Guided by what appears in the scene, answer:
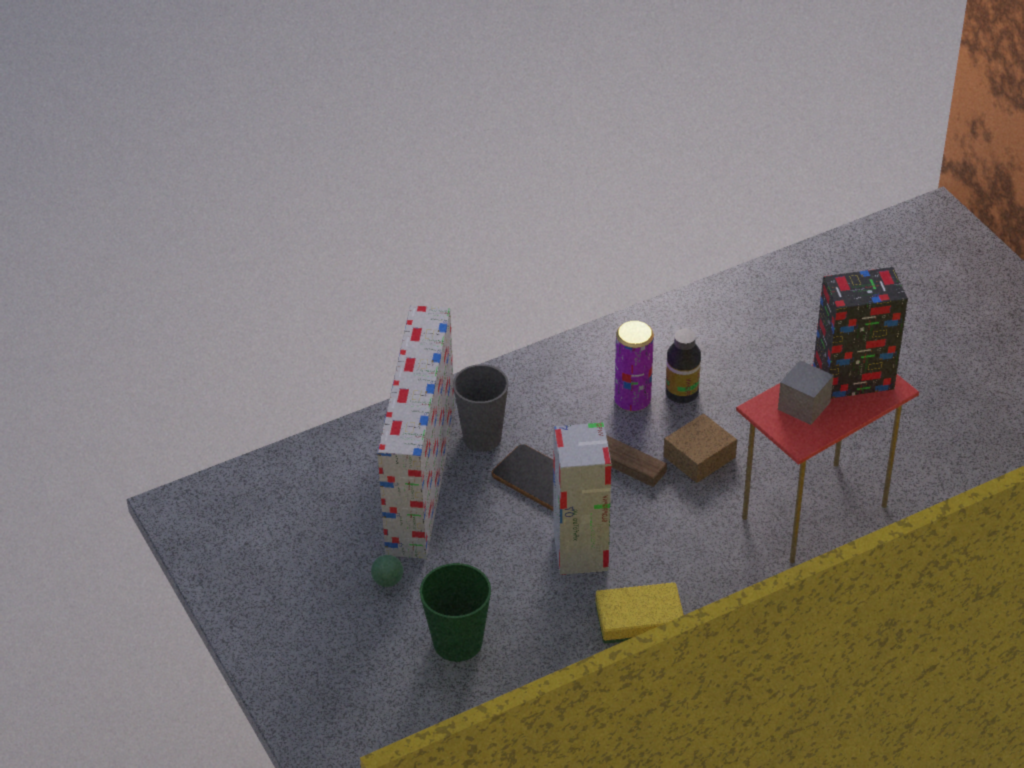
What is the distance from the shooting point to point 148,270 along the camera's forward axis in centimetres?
480.1

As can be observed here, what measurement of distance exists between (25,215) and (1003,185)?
2350 millimetres

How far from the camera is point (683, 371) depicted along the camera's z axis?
3202 mm

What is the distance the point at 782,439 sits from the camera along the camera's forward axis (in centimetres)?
289.0

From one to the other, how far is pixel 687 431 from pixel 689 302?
311mm

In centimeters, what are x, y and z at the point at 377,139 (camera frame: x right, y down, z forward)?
(-30.4, -55.2, 511.0)

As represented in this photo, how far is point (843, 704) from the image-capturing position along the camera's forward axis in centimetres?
272.5

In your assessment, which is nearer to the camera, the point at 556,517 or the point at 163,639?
the point at 556,517

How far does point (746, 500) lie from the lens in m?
3.057

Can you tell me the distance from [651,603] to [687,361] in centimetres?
40.8

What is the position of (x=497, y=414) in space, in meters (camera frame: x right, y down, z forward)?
(-0.020, 0.042, 3.132)

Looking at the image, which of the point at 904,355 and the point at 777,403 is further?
the point at 904,355

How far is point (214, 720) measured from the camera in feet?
12.961

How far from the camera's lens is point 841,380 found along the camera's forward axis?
2.921m

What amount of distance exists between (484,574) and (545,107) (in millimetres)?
2468

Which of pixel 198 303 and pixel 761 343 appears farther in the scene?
pixel 198 303

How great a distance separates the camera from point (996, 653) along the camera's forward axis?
2.835 meters

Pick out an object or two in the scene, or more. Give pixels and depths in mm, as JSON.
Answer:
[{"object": "cup", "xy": [481, 405], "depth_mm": 3103}]
